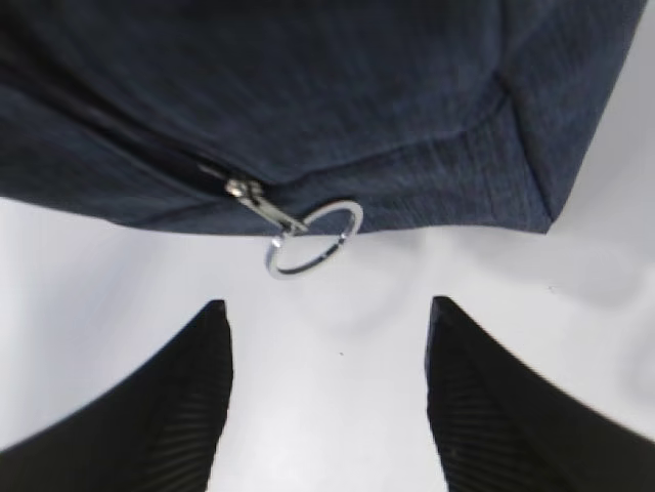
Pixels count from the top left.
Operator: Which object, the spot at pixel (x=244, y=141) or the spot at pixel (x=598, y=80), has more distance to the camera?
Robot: the spot at pixel (x=598, y=80)
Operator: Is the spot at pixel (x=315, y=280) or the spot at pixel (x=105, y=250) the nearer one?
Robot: the spot at pixel (x=315, y=280)
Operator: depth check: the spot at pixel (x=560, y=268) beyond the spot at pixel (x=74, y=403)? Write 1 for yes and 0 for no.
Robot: 0
